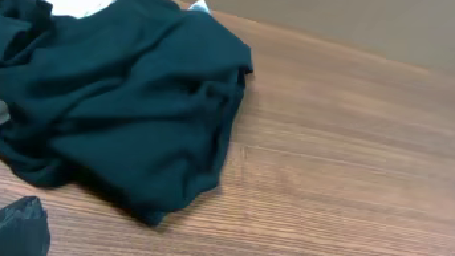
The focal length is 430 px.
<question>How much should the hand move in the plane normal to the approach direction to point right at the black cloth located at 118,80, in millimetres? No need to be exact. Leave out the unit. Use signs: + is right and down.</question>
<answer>[-105, 79]</answer>
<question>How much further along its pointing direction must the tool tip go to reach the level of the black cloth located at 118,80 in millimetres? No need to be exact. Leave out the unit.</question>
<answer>213</answer>
